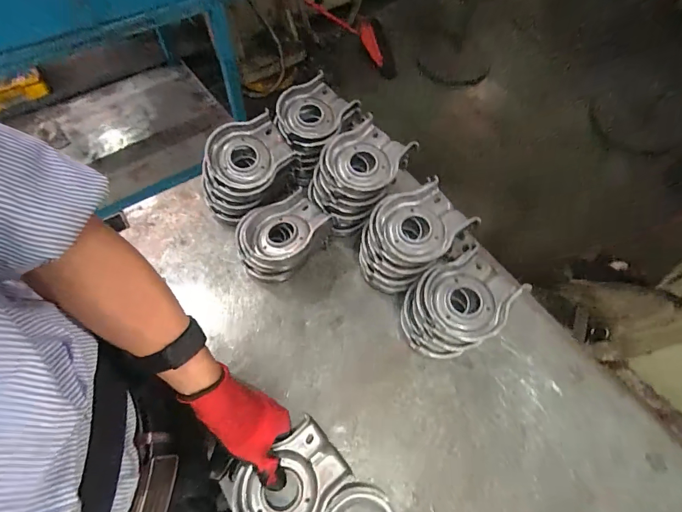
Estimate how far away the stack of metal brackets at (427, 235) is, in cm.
54.2
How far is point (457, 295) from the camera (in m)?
0.467
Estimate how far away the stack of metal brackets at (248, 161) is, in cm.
58.9
